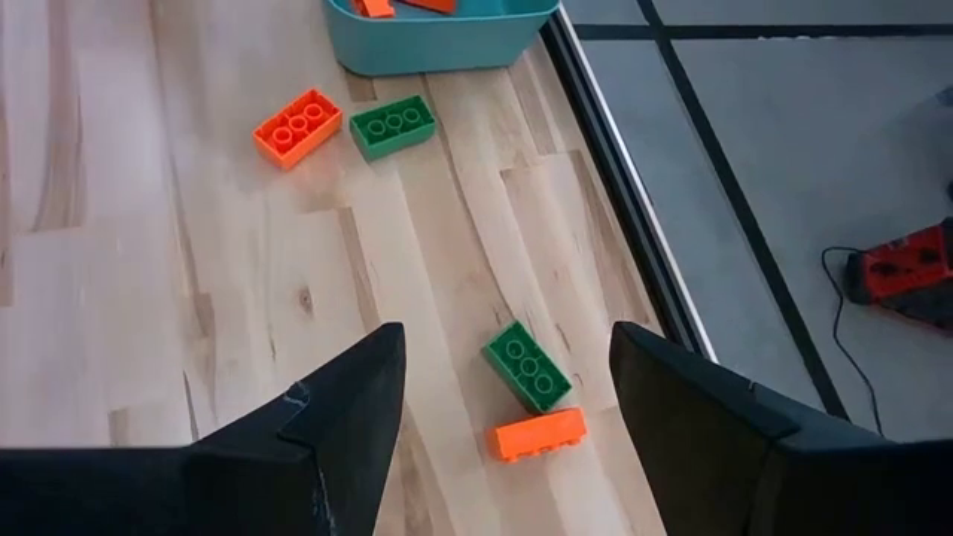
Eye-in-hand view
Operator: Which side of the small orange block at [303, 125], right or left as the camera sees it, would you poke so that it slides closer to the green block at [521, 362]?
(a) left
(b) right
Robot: a
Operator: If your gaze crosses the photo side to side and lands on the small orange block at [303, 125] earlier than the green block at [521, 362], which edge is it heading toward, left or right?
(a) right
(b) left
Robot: a
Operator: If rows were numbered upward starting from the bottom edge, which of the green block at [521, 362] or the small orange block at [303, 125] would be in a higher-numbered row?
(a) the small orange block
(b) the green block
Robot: a
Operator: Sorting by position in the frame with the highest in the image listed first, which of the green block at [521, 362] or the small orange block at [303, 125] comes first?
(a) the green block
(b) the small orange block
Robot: b
